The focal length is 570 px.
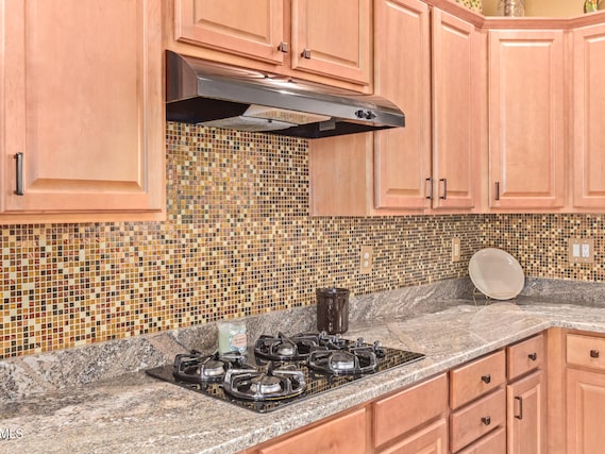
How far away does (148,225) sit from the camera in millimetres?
1896

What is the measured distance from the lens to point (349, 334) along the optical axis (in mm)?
2355

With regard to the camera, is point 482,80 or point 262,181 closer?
point 262,181

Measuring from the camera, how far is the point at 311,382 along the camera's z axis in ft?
5.51

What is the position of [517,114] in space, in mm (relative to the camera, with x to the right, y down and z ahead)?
(1108, -582, 2980)

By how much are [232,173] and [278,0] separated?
0.65 meters

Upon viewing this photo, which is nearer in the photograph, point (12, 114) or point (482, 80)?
point (12, 114)

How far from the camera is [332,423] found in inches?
61.6

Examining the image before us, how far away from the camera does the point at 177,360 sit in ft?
5.95

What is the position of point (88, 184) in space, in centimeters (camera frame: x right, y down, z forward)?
(-52, -10, 137)

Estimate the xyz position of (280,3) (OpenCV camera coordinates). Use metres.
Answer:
(-0.07, -0.73, 1.87)

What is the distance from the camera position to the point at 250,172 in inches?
88.3

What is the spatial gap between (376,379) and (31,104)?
3.95ft

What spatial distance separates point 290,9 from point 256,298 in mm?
1083

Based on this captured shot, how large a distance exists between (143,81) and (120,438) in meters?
0.88

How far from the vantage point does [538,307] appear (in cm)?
297

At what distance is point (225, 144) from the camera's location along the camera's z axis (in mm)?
2144

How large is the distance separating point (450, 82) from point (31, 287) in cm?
203

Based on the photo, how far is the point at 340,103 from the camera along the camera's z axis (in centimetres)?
190

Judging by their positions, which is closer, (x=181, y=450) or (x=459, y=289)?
(x=181, y=450)

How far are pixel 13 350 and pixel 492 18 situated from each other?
2.67 meters

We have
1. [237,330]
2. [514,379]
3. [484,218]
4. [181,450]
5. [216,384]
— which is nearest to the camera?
[181,450]

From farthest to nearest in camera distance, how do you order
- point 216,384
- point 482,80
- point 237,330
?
point 482,80
point 237,330
point 216,384
